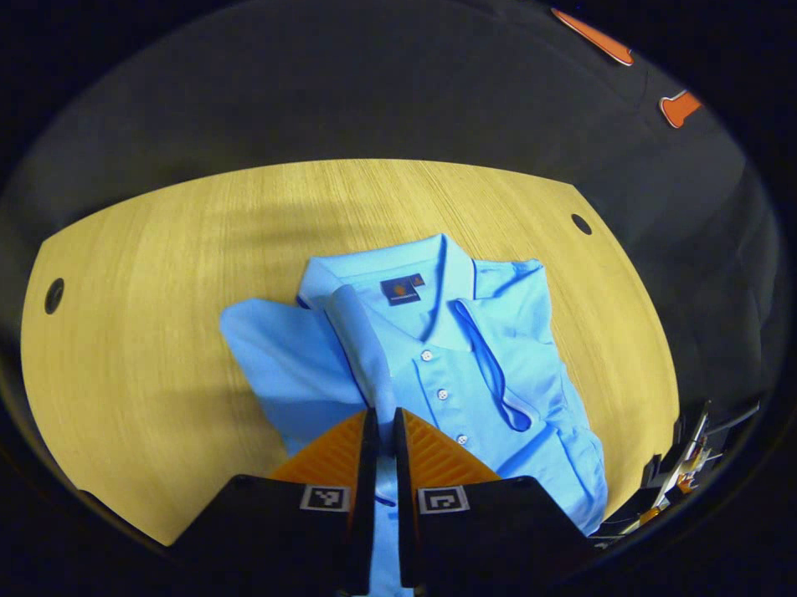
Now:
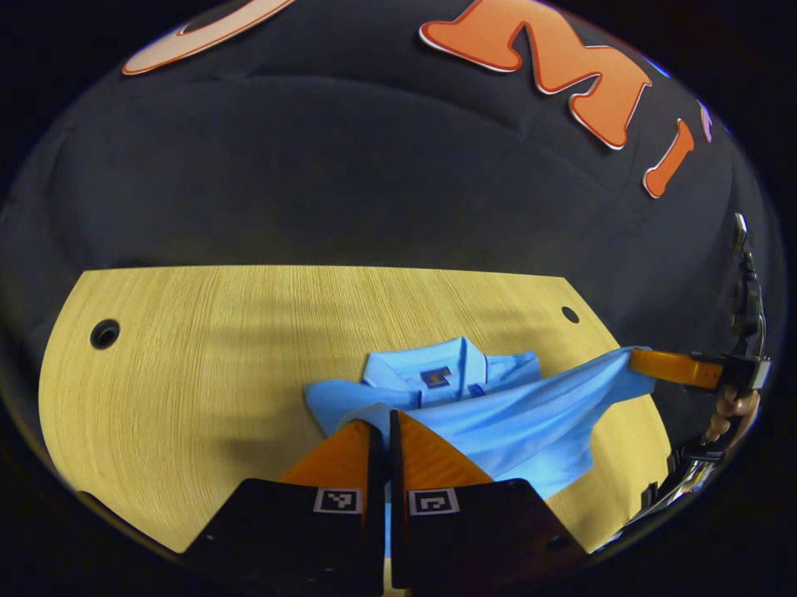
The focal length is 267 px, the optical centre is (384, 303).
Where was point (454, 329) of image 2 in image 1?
[433, 225]
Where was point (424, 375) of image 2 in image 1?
[386, 286]
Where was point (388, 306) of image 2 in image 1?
[344, 201]
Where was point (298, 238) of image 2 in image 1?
[225, 137]
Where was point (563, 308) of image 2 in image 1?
[573, 216]
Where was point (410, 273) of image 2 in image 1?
[378, 164]
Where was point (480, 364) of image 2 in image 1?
[465, 272]
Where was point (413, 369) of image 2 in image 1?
[371, 278]
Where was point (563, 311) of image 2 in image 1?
[572, 219]
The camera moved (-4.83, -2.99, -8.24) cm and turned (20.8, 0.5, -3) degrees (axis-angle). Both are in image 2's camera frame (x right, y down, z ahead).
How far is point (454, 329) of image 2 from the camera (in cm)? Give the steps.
Same point in image 1: (433, 225)
Lens distortion: too large to triangulate
Estimated depth ≈ 38.0 cm
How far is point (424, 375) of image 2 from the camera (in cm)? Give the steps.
Same point in image 1: (386, 286)
Lens distortion: too large to triangulate
Estimated depth ≈ 30.2 cm
